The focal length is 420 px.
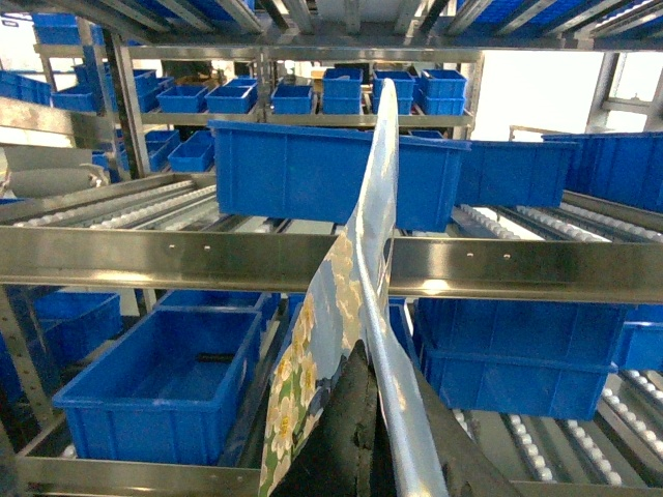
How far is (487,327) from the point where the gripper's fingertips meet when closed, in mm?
929

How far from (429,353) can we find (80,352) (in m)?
1.204

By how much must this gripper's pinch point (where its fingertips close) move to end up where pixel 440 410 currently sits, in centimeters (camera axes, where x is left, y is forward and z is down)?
(-0.8, -2.9, 0.4)

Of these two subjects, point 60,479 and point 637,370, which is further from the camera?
point 637,370

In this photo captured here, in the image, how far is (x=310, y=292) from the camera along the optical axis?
0.512ft

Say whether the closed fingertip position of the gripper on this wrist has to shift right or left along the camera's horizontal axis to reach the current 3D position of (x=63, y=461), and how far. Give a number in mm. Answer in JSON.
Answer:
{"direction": "left", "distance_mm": 632}

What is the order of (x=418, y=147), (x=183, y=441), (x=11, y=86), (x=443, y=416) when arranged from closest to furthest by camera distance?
(x=443, y=416)
(x=418, y=147)
(x=183, y=441)
(x=11, y=86)

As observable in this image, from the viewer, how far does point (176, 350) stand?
4.333ft

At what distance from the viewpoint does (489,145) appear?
3.114 ft

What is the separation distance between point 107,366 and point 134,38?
0.955 meters

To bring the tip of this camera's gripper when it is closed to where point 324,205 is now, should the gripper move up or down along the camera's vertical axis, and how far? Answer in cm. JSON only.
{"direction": "up", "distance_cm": 12.2}

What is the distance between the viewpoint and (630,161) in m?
1.011

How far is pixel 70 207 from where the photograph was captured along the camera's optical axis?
1009mm

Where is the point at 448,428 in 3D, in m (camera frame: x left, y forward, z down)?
(-0.018, 0.070, 0.029)

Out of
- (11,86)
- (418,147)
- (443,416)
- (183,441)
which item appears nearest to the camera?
(443,416)

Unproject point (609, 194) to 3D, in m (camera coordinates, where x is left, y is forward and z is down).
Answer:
(-0.710, 1.093, -0.172)

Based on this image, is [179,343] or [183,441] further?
[179,343]

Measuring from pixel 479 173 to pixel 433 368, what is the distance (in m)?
0.479

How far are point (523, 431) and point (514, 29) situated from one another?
112.1 centimetres

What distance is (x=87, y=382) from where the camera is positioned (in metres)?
0.973

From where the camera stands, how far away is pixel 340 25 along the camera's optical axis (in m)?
1.231

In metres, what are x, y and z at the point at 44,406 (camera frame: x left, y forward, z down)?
(0.746, 1.031, 0.370)

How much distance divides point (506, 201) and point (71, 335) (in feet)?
4.672

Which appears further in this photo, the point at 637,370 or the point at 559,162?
the point at 637,370

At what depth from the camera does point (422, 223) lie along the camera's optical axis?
2.567ft

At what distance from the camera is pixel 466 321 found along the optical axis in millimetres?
960

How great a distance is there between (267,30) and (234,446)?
3.909ft
